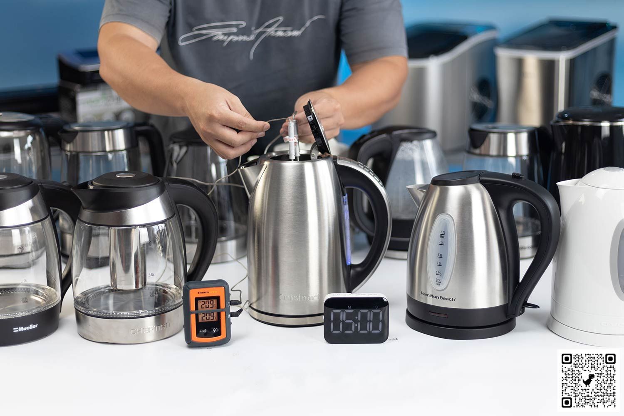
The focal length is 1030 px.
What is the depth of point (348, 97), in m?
1.759
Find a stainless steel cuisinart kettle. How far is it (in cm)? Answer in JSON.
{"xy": [307, 231], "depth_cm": 141.2}
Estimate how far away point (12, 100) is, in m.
2.484
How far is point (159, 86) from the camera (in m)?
1.643
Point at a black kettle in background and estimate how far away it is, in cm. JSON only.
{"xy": [395, 174], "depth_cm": 176.0}
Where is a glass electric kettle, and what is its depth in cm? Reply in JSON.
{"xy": [135, 256], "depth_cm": 140.8}
